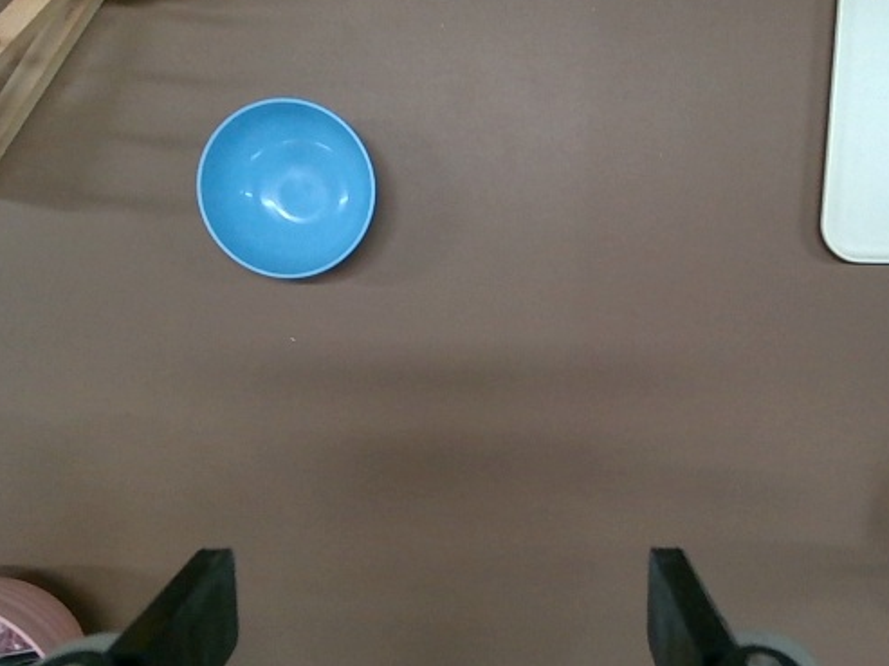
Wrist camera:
Edge to edge, how wide is the blue bowl seen at (285,168)? Use centimeters. Leave out the unit. -> 13.2
